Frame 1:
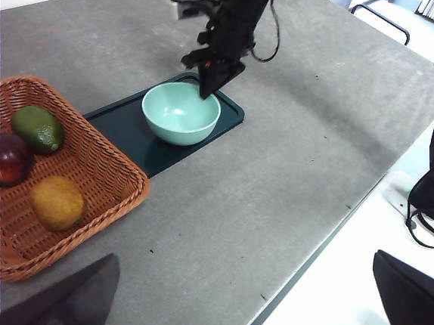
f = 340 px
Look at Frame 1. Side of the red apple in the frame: left.
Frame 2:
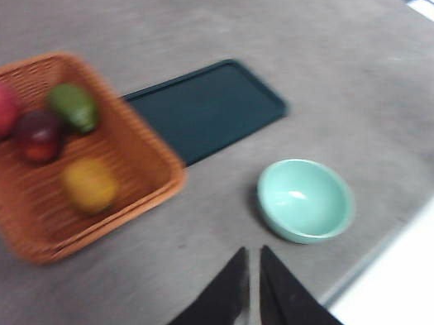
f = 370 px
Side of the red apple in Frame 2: left.
